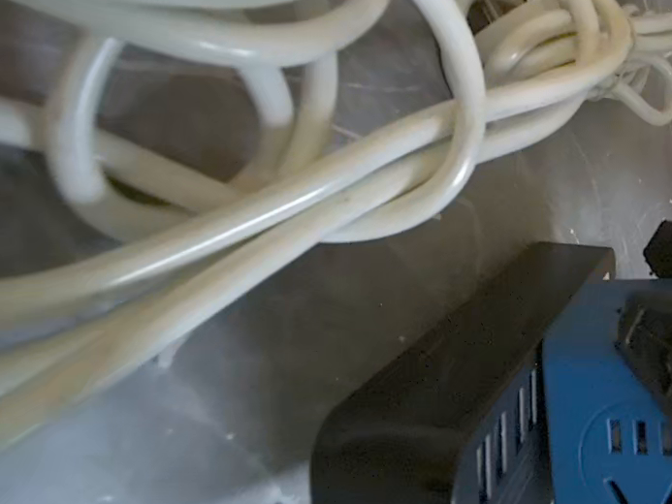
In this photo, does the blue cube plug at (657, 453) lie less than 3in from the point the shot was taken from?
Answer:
no
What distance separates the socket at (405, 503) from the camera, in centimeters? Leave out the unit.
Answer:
13.2
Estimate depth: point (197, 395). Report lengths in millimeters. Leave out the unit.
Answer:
163
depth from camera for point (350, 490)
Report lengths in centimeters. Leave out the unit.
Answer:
13.9
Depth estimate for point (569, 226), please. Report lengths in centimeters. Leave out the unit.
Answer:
27.9
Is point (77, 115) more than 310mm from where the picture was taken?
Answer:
no
